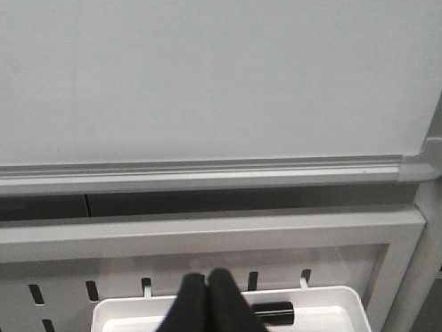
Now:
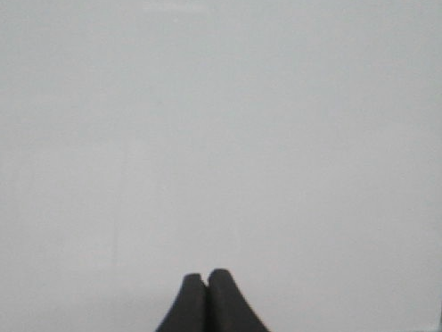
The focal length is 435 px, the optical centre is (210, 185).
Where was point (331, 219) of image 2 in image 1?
[332, 11]
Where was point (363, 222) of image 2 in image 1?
[368, 19]
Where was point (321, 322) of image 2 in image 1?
[299, 137]
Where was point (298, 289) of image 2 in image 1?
[281, 97]
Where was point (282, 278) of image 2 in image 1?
[264, 83]
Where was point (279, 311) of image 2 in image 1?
[255, 122]
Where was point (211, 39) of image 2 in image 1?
out of view
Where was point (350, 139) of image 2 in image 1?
out of view
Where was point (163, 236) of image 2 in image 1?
[126, 13]
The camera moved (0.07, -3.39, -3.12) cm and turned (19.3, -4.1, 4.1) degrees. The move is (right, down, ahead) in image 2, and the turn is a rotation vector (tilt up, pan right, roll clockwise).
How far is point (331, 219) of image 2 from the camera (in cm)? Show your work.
Match in image 1: (332, 11)
Lens distortion: small
Corrected for the turn = (332, 11) rotated by (-19.3, 4.1, -4.1) degrees = (349, 155)
Disparity in y = 155 - 219 = -64 px
Pixels from centre = 155 - 185 = -30 px
Depth = (focal length * move down - pixels from centre * move ahead) / disparity = (435 * (-3.39) - (-30) * (-3.12)) / (-64) = (-1474.65 - 93.6) / (-64) = -1568.25 / (-64) = 24.5 cm
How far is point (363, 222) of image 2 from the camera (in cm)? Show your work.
Match in image 1: (368, 19)
Lens distortion: small
Corrected for the turn = (368, 19) rotated by (-19.3, 4.1, -4.1) degrees = (385, 159)
Disparity in y = 159 - 222 = -63 px
Pixels from centre = 159 - 185 = -26 px
Depth = (focal length * move down - pixels from centre * move ahead) / disparity = (435 * (-3.39) - (-26) * (-3.12)) / (-63) = (-1474.65 - 81.12) / (-63) = -1555.77 / (-63) = 24.7 cm
